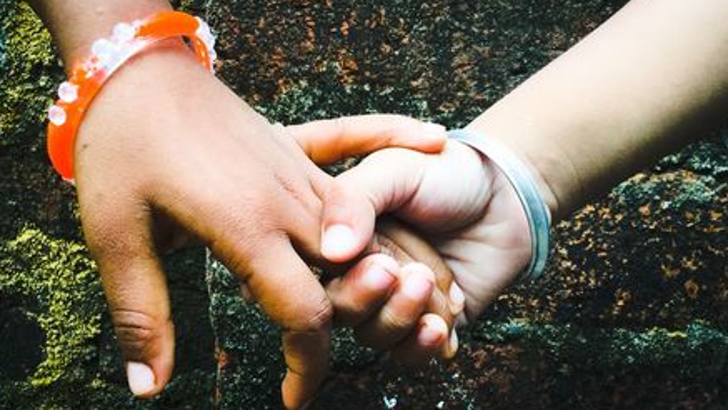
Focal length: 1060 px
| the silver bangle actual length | 52 mm |
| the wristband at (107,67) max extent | 59 mm |
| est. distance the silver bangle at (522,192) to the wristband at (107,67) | 145 mm |
